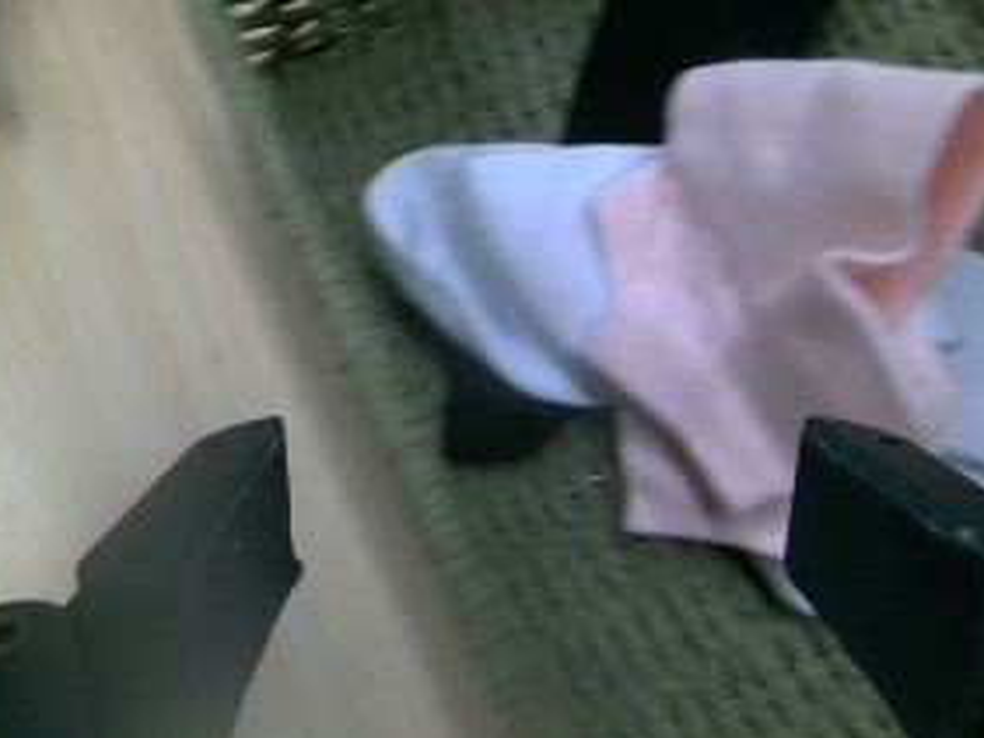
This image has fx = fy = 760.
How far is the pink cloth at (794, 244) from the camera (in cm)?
20.0
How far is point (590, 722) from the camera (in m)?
0.220
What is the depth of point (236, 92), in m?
0.146
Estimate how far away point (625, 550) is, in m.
0.230
